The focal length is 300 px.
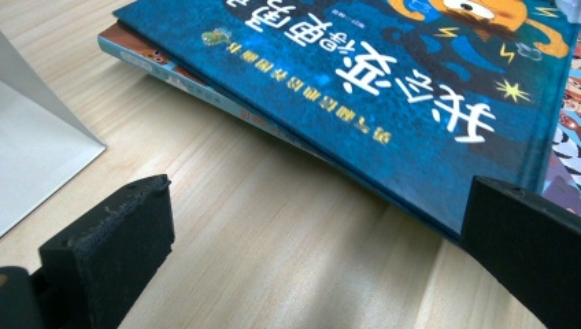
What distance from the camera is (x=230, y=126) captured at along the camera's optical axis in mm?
176

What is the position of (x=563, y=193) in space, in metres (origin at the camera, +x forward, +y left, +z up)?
(0.135, -0.125, -0.013)

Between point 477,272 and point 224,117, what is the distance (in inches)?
6.35

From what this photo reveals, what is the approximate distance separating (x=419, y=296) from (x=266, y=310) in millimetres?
73

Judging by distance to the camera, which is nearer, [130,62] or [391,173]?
[391,173]

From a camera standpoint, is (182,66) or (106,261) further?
(182,66)

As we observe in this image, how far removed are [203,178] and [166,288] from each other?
0.180 feet

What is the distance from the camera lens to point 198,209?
0.148 metres

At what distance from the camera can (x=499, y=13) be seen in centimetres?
21.0

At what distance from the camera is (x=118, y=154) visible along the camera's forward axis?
157mm

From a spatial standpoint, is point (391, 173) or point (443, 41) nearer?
point (391, 173)

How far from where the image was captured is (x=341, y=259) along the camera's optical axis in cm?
14.4

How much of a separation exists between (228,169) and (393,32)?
0.129 meters

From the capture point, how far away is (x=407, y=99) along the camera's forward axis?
15.0cm

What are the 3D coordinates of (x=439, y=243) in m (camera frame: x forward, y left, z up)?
(0.155, -0.078, -0.041)

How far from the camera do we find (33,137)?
6.03 inches

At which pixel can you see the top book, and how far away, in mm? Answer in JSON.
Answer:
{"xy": [384, 89], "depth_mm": 152}

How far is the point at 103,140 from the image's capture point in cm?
16.0
